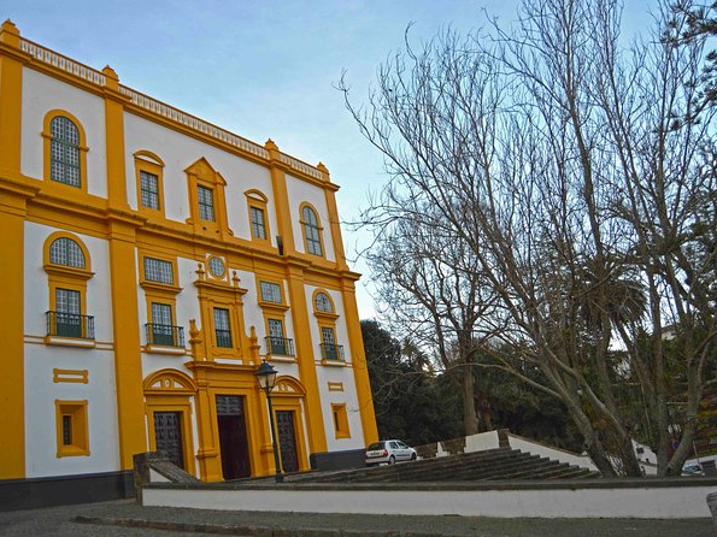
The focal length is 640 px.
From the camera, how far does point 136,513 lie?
11.8 metres

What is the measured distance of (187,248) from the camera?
21.8 m

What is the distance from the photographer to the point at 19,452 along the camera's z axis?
1517 centimetres

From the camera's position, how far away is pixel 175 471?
13.4 metres

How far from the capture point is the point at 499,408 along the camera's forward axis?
35.8 metres

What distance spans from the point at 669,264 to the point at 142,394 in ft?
48.0

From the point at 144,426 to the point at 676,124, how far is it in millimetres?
15324

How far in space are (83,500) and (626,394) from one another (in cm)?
1308

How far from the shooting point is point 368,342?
36952 mm

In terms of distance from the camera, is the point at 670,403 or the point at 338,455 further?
the point at 338,455

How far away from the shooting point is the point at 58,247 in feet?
58.9

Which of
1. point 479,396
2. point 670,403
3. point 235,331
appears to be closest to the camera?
point 670,403

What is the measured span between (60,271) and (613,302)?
14235 millimetres

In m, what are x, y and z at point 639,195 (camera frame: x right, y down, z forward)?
(3.94, -1.02, 9.09)

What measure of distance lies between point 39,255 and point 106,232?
7.93 ft

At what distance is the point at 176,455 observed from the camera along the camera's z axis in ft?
63.3

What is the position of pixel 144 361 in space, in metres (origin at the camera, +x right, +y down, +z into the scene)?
(-6.37, 2.77, 18.97)

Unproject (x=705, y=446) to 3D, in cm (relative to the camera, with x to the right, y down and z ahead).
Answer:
(1754, 898, 3277)

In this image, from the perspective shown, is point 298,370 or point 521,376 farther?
point 298,370

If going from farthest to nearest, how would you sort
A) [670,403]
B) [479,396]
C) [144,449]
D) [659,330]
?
[479,396], [144,449], [670,403], [659,330]

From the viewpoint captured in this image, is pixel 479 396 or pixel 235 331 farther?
pixel 479 396

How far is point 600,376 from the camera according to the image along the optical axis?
10.4 m

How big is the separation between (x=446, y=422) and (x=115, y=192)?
23783mm
